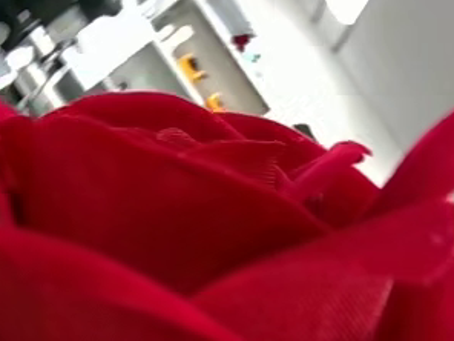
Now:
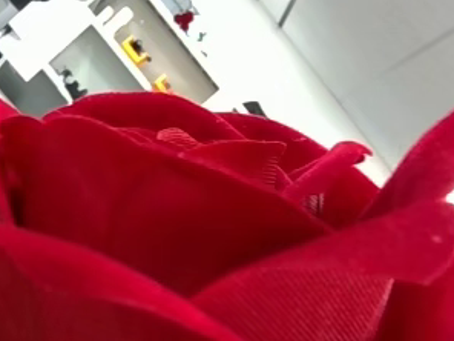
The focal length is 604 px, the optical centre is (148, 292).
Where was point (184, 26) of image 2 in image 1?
[240, 48]
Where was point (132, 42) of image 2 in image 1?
[189, 59]
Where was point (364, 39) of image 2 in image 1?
[417, 69]
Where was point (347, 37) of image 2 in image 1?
[400, 67]
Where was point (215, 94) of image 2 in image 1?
[266, 115]
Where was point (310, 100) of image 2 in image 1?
[360, 127]
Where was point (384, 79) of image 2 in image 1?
[434, 110]
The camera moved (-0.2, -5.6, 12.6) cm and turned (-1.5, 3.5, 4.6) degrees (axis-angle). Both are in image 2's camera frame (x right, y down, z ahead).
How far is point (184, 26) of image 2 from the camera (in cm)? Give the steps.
Same point in image 1: (240, 48)
Lens distortion: small
Corrected for the turn = (240, 48) rotated by (1.5, -3.5, -4.6) degrees = (183, 26)
Disparity in x = 183 - 184 = -1 px, too small to triangulate
Depth ≈ 535.5 cm
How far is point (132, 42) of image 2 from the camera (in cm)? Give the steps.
Same point in image 1: (189, 59)
Lens distortion: small
Corrected for the turn = (189, 59) rotated by (1.5, -3.5, -4.6) degrees = (133, 40)
Disparity in y = 40 - 42 = -2 px, too small to triangulate
Depth ≈ 541.7 cm
